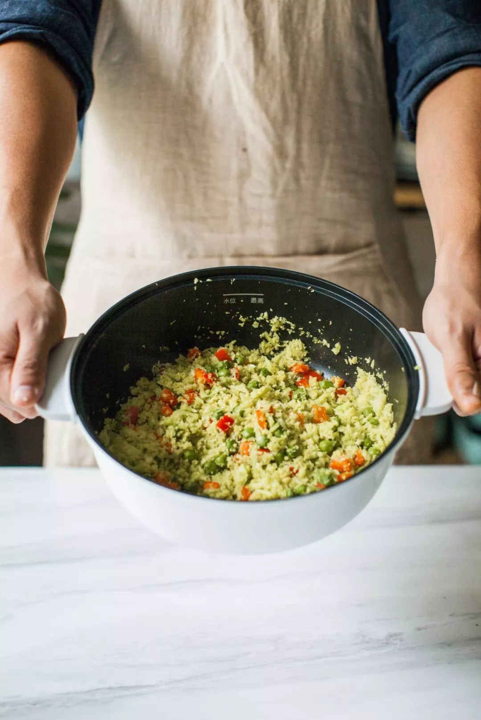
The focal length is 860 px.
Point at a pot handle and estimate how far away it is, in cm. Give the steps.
Position in the image: (429, 376)
Edges: (418, 332), (438, 414)
Apparent span = √((438 − 418)² + (414 − 332)²) = 84 px
Actual span ≈ 5.2 cm
Distance from the camera = focal length × actual span ÷ apparent span = 860 × 5.2 ÷ 84 = 53.2 cm
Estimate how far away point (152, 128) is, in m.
0.77
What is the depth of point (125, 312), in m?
0.59
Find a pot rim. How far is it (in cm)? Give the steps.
Position in the image: (268, 276)
Edges: (81, 343), (412, 360)
Apparent span = √((412 − 81)² + (360 − 343)²) = 331 px
Actual span ≈ 22.7 cm
Distance from the camera = focal length × actual span ÷ apparent span = 860 × 22.7 ÷ 331 = 59.0 cm
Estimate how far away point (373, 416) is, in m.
0.59
